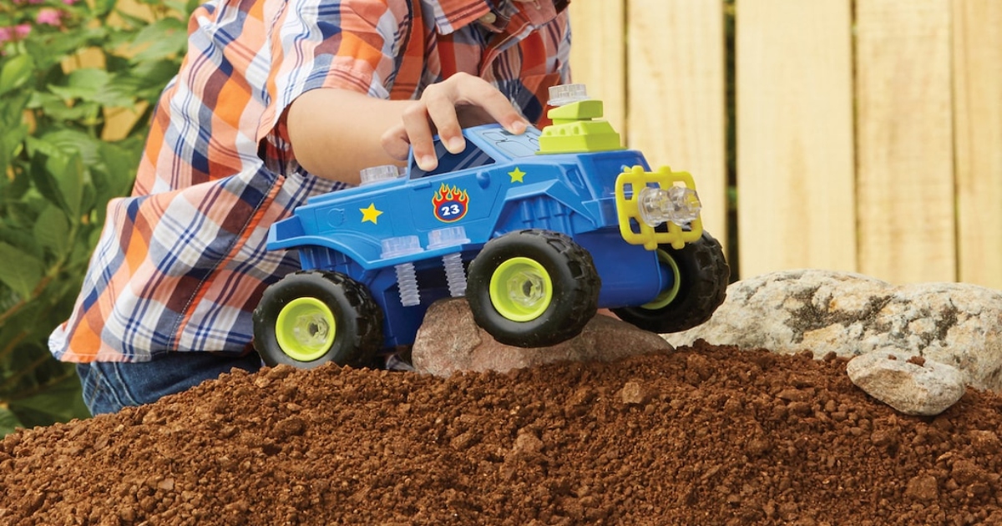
Prompt: For a two-finger grasp, how wide is the blue truck body located at (x=481, y=211)?
Response: approx. 141 millimeters

Prompt: How long is the toy monster truck located at (x=495, y=245) please?
Response: approx. 283 millimeters

